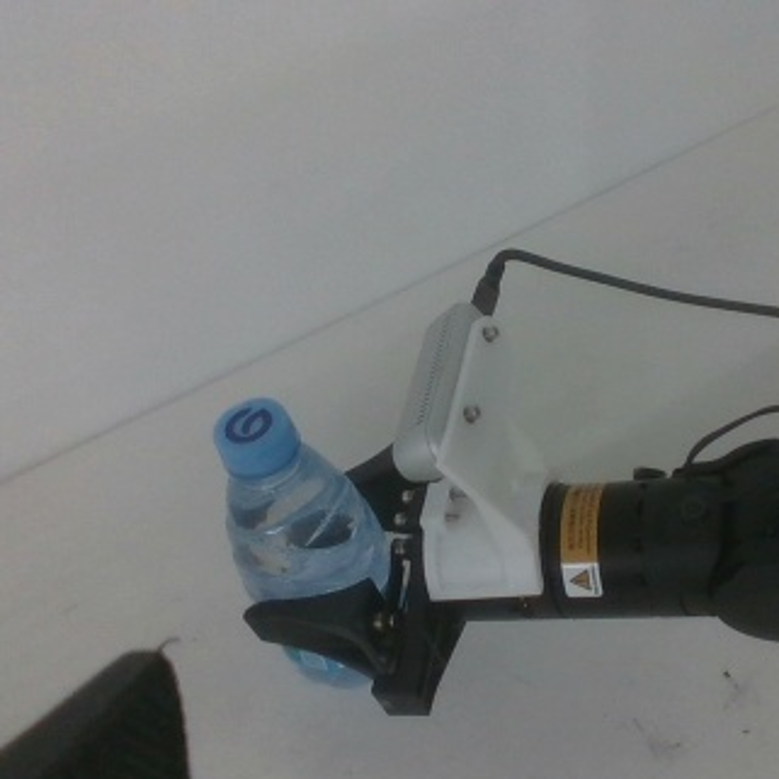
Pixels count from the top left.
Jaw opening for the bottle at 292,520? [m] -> 0.053 m
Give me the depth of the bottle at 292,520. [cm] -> 44.6 cm
